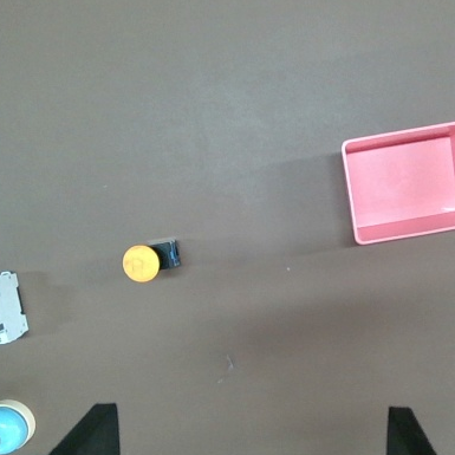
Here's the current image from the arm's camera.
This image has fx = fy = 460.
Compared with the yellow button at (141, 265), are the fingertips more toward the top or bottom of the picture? bottom
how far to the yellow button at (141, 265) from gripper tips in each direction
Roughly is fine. left by 14 cm, up by 1 cm, forward by 31 cm
